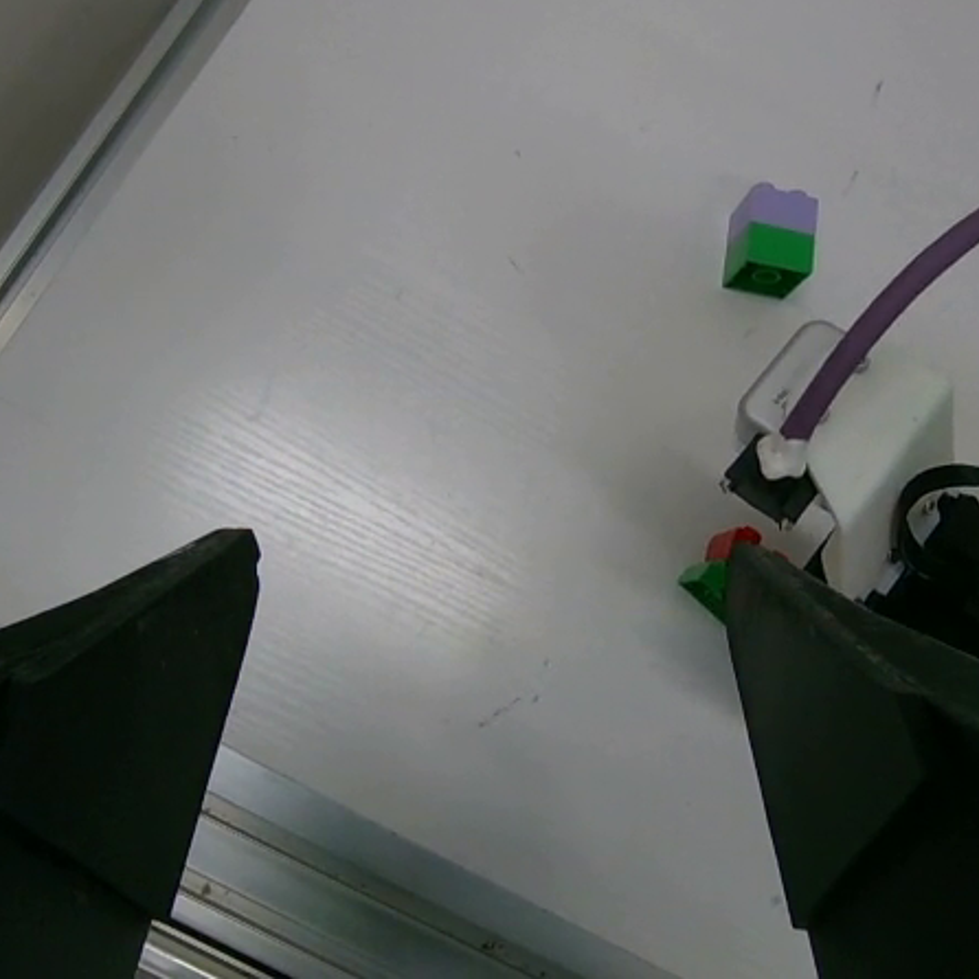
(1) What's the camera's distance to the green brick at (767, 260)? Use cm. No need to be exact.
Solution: about 38 centimeters
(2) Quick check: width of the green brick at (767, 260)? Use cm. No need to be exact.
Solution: about 4 centimeters
